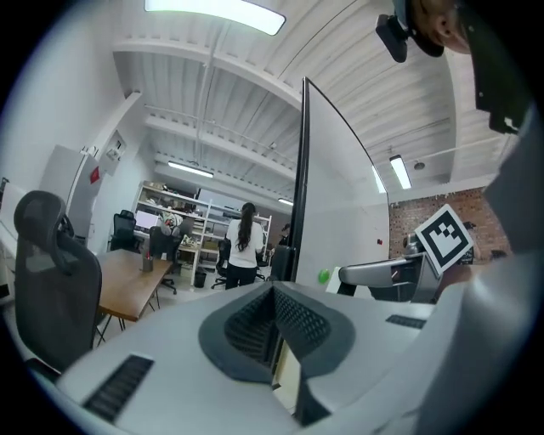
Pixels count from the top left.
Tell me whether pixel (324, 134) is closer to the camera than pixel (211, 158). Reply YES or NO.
YES
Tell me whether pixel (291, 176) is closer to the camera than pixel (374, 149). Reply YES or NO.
NO
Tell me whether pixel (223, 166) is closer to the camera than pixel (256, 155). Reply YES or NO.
NO
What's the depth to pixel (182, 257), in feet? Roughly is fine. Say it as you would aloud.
nine feet
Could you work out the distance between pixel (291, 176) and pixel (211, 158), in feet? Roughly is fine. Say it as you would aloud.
seven feet
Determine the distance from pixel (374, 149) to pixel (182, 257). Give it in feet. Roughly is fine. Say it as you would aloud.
sixteen feet
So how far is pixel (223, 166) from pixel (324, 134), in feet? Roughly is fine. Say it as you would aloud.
twelve feet
